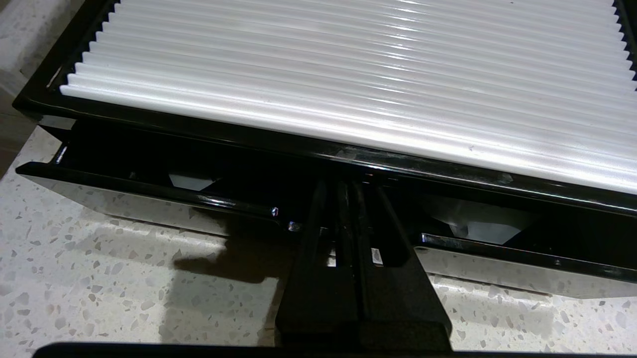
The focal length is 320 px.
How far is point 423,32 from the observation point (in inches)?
4.72

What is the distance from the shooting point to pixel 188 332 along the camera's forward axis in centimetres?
13.4

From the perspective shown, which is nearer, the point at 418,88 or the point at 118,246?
the point at 418,88

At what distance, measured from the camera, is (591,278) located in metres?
0.102

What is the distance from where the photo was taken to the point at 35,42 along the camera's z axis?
14.4 cm

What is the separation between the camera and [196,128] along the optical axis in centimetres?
9.7

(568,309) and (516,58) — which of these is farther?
(568,309)

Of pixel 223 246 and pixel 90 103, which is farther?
pixel 223 246

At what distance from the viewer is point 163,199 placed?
103 millimetres

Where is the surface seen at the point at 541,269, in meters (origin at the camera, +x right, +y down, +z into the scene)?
(0.072, 0.027, 0.103)

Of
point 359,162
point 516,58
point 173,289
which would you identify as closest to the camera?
point 359,162

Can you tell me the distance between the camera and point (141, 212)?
12.3 centimetres

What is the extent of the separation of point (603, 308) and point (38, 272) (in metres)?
0.258

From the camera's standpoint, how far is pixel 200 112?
0.326 ft

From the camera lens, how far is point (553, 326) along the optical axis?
14.5 cm

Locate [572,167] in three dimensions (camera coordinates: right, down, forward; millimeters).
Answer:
(80, -5, 100)

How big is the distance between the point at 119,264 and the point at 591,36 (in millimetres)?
220

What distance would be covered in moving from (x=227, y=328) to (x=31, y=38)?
155 millimetres

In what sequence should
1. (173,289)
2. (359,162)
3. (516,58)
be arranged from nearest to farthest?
(359,162) → (516,58) → (173,289)

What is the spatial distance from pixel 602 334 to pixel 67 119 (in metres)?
0.229

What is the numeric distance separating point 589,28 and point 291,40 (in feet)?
0.394

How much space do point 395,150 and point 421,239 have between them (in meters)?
0.029

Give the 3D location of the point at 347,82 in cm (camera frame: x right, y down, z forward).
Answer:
(0.9, -3.4, 10.7)
